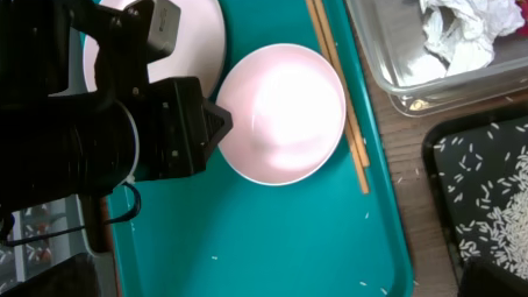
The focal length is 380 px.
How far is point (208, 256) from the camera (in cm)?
39.0
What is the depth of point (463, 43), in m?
0.294
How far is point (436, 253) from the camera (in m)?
0.316
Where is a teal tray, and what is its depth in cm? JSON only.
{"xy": [301, 239], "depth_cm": 35.6}
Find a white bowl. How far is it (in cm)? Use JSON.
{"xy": [282, 96], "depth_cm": 36.3}
